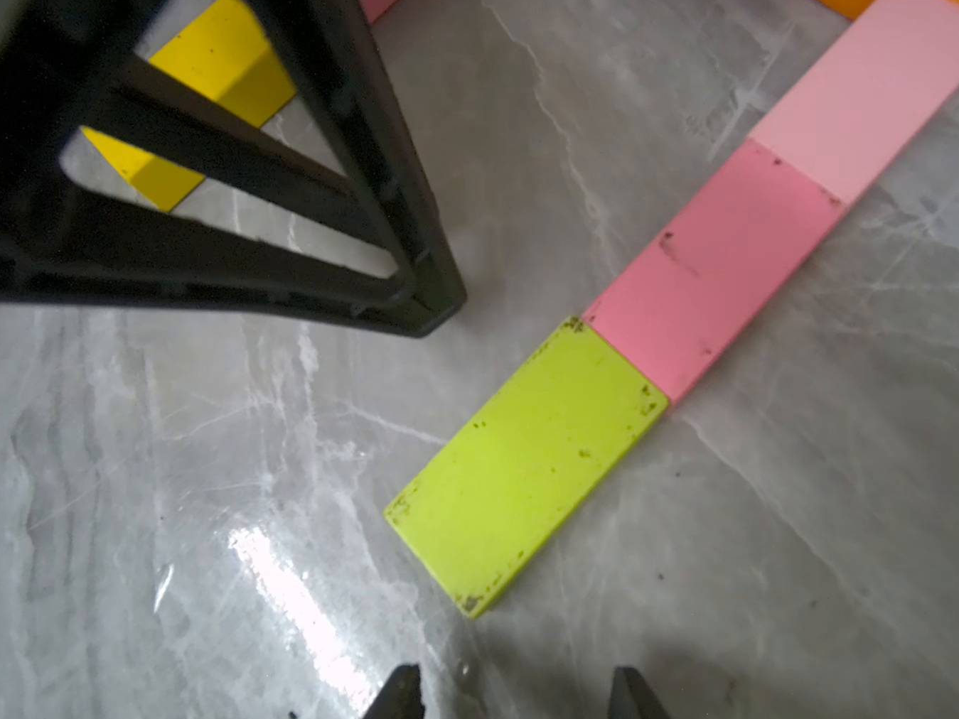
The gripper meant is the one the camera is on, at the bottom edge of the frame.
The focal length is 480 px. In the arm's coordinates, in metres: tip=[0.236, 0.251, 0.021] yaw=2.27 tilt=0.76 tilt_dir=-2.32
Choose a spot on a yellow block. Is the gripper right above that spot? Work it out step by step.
Yellow block: pixel (223, 77)
Where the gripper would land: (525, 680)
Error right in the image: about -0.087 m
Error up in the image: about 0.150 m
Image right, in the arm's axes = (cos(yaw), sin(yaw)) = (cos(2.27), sin(2.27)) = (-0.644, 0.765)
Image up, in the arm's axes = (-sin(yaw), cos(yaw)) = (-0.765, -0.644)
Move = error right * image right + error up * image up = -0.087 * (-0.644, 0.765) + 0.150 * (-0.765, -0.644) = (-0.059, -0.163) m
Target = tip + move = (0.236, 0.251) + (-0.059, -0.163) = (0.177, 0.088) m
Length of the move = sqrt((-0.059)^2 + (-0.163)^2) = 0.173 m
Lined up (within 0.02 m)? 0.173 >= 0.02, so no
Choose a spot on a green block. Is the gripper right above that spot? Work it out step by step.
Green block: pixel (526, 461)
Where the gripper would land: (525, 680)
Error right in the image: about 0.002 m
Error up in the image: about 0.043 m
Image right, in the arm's axes = (cos(yaw), sin(yaw)) = (cos(2.27), sin(2.27)) = (-0.644, 0.765)
Image up, in the arm's axes = (-sin(yaw), cos(yaw)) = (-0.765, -0.644)
Move = error right * image right + error up * image up = 0.002 * (-0.644, 0.765) + 0.043 * (-0.765, -0.644) = (-0.034, -0.026) m
Target = tip + move = (0.236, 0.251) + (-0.034, -0.026) = (0.202, 0.225) m
Length of the move = sqrt((-0.034)^2 + (-0.026)^2) = 0.043 m
Lined up (within 0.02 m)? 0.043 >= 0.02, so no
